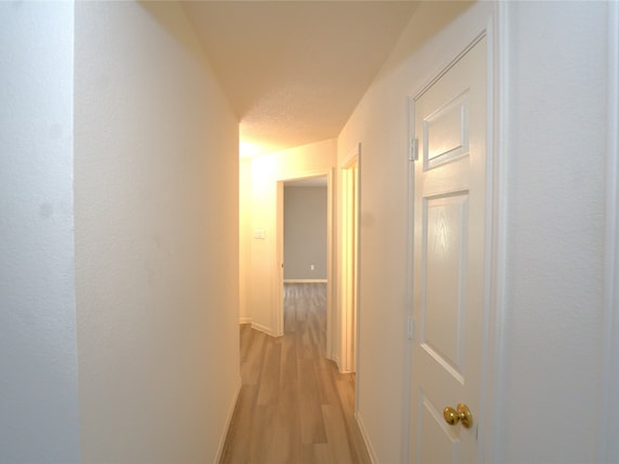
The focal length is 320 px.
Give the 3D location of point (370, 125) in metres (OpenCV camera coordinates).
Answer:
(0.40, -0.71, 2.15)

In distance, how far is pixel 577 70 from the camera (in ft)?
2.08

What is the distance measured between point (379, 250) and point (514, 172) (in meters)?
1.14

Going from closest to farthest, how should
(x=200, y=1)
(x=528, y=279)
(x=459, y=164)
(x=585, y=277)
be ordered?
1. (x=585, y=277)
2. (x=528, y=279)
3. (x=459, y=164)
4. (x=200, y=1)

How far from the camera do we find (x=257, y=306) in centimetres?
466

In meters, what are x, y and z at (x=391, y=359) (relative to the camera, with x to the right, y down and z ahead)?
(0.42, 0.66, 1.68)

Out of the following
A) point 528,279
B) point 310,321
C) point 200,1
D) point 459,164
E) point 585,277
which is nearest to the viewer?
point 585,277

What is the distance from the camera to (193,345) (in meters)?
1.47

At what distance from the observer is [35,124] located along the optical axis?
66cm

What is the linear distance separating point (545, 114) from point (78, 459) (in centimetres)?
125

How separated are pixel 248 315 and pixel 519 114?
4571mm

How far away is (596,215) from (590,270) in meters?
0.10

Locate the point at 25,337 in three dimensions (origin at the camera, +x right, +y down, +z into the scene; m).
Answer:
(-0.63, 0.23, 0.68)

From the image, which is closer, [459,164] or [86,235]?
[86,235]

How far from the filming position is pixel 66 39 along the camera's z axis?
0.66 metres

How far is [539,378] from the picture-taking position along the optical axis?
2.37 ft

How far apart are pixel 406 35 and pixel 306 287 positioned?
684 cm

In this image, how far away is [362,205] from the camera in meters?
2.36

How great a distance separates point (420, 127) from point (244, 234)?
3727 millimetres

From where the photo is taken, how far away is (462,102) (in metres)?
1.03

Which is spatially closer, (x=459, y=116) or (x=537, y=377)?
(x=537, y=377)

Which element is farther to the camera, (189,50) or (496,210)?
(189,50)

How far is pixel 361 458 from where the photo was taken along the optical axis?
6.93 ft
